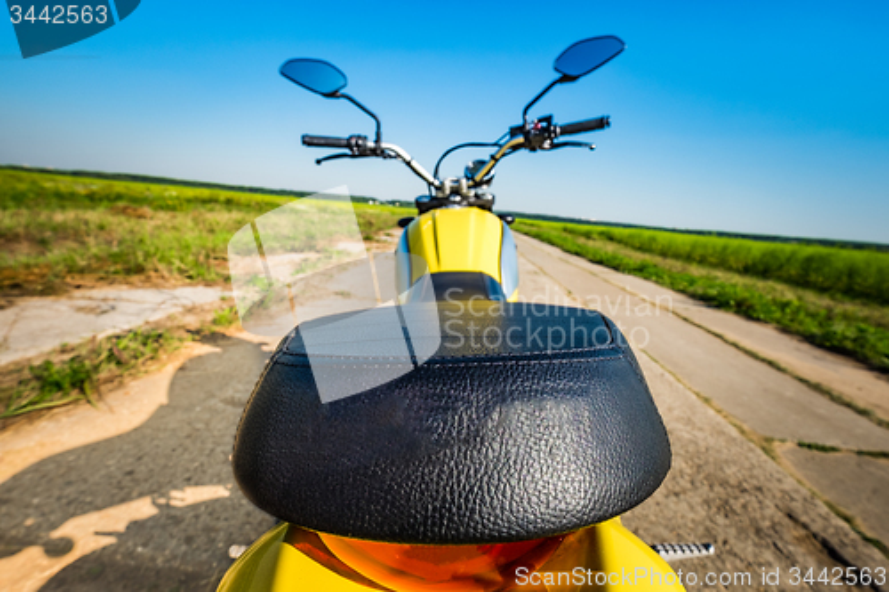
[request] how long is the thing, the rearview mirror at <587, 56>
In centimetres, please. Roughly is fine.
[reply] My estimate is 18cm.
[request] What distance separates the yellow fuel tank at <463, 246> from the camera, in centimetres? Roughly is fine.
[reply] Looks like 98cm.
